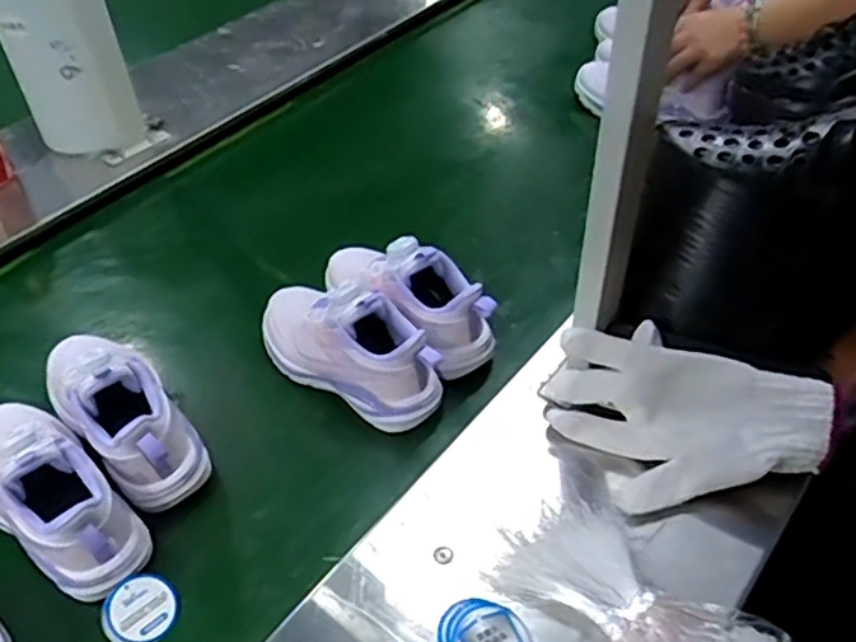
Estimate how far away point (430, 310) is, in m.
0.65
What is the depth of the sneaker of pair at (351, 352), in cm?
65.6
